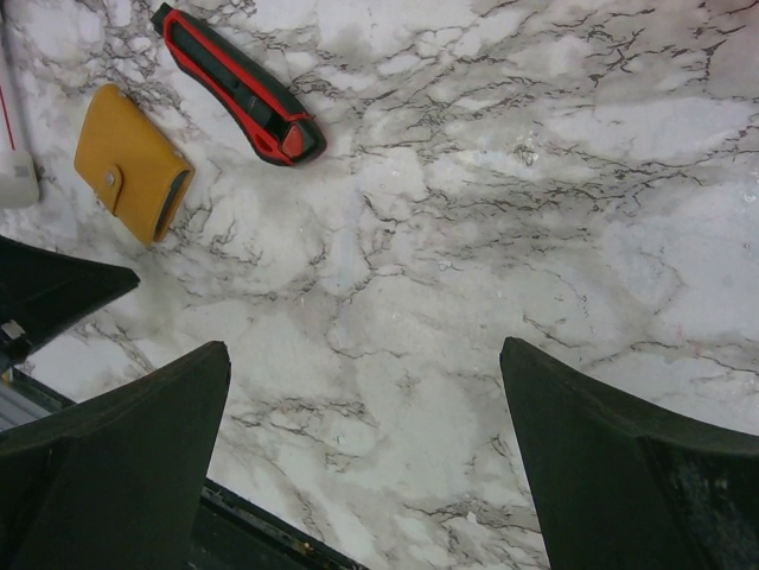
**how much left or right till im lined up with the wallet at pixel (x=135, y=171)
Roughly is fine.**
left: 0.18 m

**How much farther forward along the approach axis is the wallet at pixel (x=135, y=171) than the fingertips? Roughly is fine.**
approx. 0.21 m

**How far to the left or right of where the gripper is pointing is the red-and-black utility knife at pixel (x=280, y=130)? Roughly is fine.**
left: 0.05 m

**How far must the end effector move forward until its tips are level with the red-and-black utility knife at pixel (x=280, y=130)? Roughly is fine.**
approx. 0.17 m

